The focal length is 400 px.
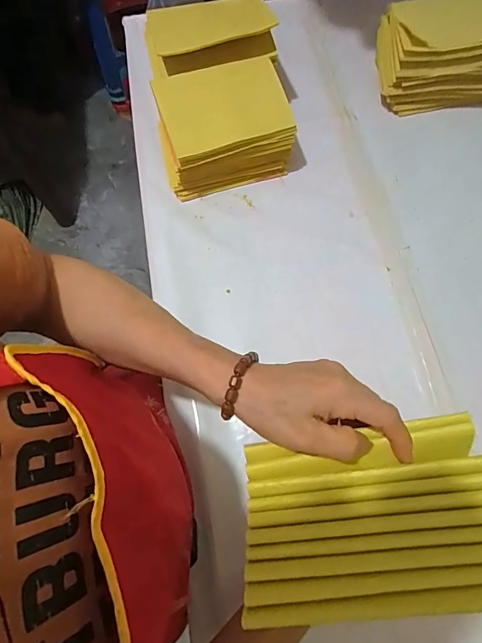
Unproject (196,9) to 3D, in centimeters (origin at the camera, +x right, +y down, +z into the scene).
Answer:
(-6.2, -43.6, 53.6)

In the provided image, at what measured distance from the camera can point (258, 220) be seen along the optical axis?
0.537 meters

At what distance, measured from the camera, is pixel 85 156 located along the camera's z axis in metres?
1.711

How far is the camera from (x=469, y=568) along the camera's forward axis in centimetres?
24.1

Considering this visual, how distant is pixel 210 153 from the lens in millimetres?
485

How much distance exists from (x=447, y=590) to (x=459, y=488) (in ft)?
0.190

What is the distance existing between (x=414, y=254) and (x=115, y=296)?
39.1cm

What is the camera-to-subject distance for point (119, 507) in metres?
0.219

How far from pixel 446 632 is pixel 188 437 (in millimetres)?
313

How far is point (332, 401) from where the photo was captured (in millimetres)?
255

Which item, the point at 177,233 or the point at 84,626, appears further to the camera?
the point at 177,233

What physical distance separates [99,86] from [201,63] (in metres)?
1.552

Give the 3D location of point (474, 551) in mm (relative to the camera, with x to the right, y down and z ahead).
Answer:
(142, 139, 244)

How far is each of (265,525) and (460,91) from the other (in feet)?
2.088

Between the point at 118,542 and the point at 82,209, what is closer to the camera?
the point at 118,542

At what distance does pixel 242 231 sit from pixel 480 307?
1.064 ft

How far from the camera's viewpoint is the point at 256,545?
266 millimetres

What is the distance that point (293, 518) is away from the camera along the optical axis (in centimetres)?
26.9

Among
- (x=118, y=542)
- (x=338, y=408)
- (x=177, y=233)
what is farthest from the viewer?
(x=177, y=233)

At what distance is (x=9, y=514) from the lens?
178 millimetres

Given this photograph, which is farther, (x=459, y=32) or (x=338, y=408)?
(x=459, y=32)

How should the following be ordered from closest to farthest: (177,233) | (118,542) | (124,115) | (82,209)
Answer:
(118,542)
(177,233)
(82,209)
(124,115)

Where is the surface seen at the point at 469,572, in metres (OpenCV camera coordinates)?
(0.137, 0.149, 0.240)
